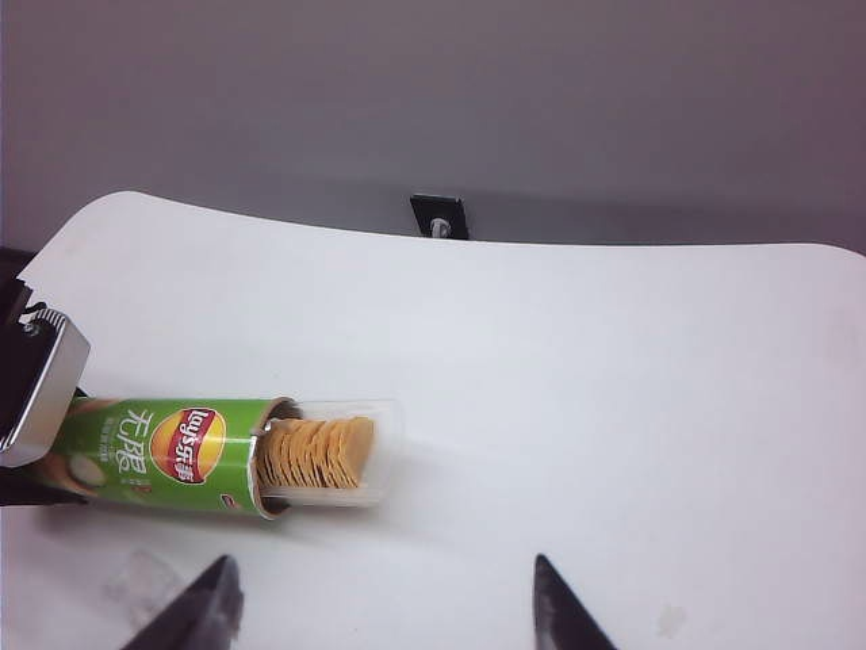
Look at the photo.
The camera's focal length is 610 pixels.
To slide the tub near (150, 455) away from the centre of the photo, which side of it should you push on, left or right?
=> right
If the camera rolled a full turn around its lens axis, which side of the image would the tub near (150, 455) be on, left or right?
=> left
